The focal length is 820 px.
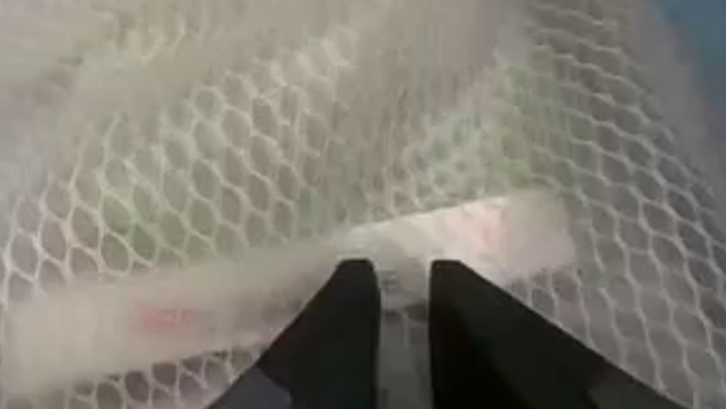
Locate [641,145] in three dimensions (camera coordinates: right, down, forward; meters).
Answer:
(0.038, -0.008, 0.112)

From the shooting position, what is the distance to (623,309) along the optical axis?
0.348 ft

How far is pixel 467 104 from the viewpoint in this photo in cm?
11.5

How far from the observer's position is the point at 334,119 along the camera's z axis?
112 millimetres

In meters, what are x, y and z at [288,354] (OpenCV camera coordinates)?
(-0.007, 0.014, 0.078)

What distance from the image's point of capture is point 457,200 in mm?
110

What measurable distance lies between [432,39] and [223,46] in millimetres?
30

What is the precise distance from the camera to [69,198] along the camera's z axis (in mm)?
105

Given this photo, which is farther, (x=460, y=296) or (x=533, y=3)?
(x=533, y=3)

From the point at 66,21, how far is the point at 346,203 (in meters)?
0.048

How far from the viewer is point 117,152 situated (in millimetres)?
107

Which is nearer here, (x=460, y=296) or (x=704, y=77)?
(x=460, y=296)

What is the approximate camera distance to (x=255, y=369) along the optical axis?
0.246 ft

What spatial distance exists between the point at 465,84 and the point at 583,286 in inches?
1.25

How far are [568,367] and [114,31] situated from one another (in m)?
0.079

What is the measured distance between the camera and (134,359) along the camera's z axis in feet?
0.336

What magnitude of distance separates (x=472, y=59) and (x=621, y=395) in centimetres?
5.9

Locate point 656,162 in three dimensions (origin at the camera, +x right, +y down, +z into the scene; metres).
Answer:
(0.039, -0.006, 0.111)

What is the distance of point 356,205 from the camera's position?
110mm

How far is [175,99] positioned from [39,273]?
1.14 inches

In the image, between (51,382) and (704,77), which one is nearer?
(51,382)
